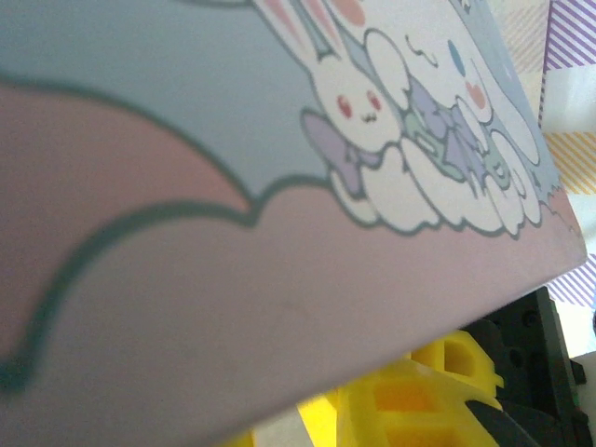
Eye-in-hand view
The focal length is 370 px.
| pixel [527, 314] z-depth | 5.3 in. |
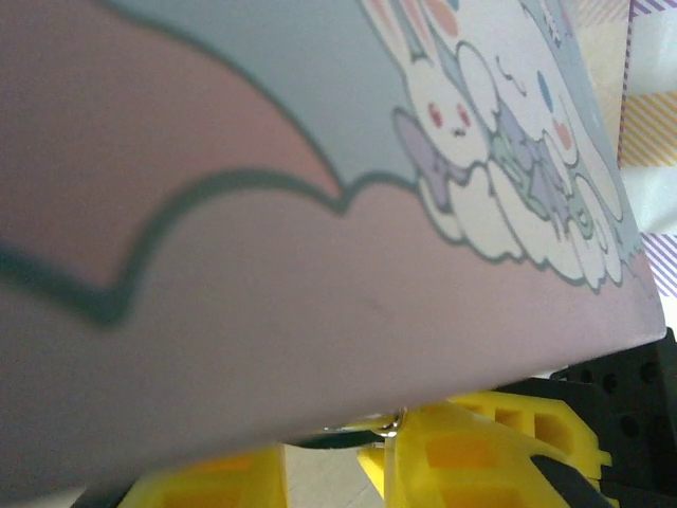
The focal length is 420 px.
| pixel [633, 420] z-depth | 4.9 in. |
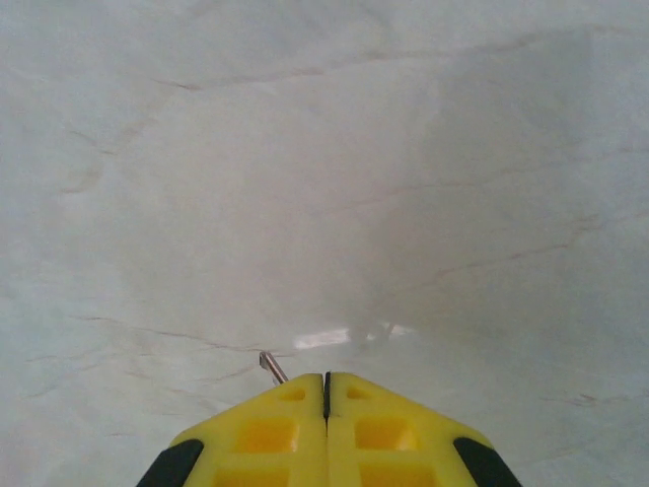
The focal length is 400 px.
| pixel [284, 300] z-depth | 4.7 in. |
